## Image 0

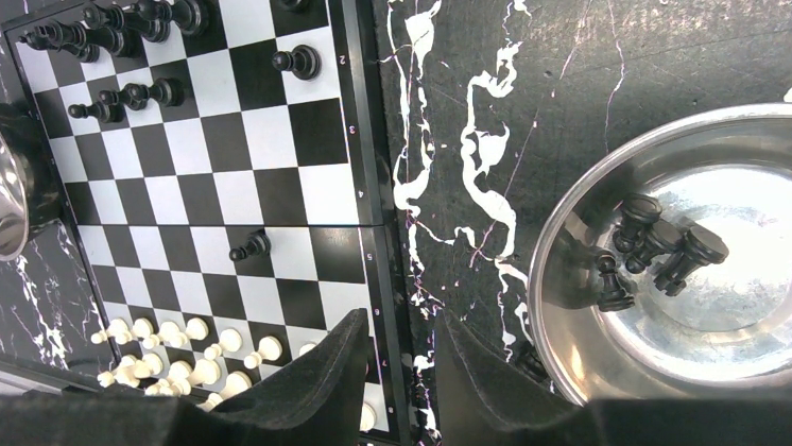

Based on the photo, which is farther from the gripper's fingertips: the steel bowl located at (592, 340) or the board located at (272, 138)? the board
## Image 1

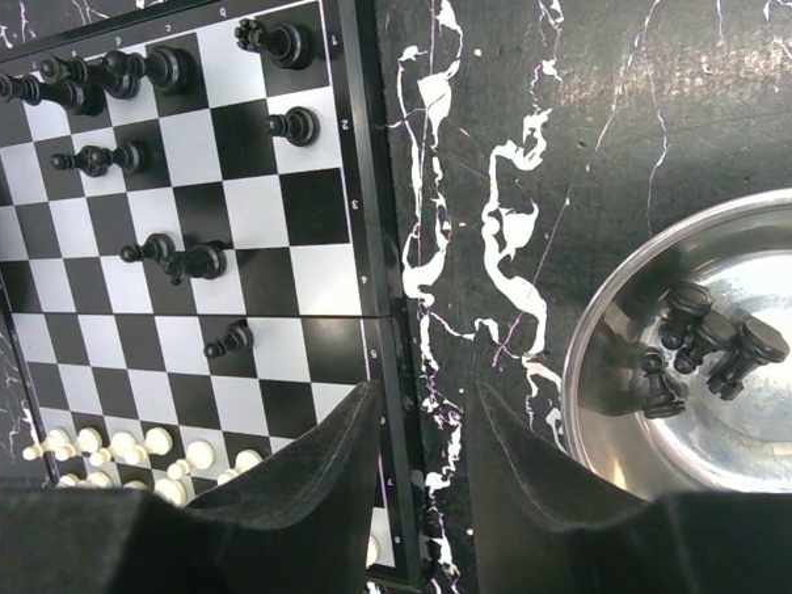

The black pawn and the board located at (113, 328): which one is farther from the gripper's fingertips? the board
